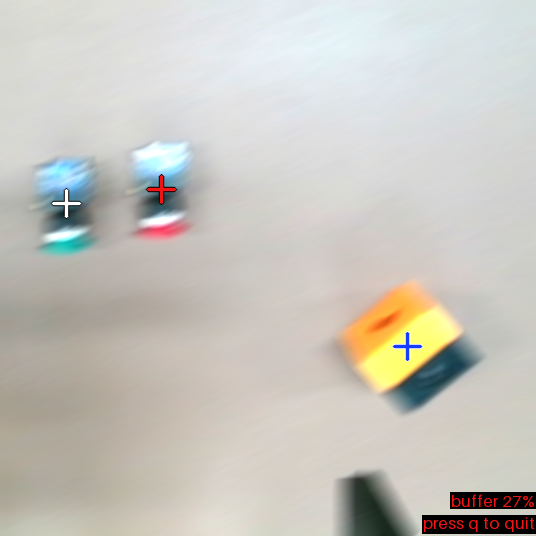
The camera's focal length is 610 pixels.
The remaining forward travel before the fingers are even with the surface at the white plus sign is 36.2 cm.
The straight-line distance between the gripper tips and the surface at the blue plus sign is 37.1 cm.
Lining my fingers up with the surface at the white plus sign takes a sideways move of 10.6 cm to the left.
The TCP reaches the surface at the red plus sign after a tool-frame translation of 2.5 cm to the left, 8.5 cm up and 35.7 cm forward.
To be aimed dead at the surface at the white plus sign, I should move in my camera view up.
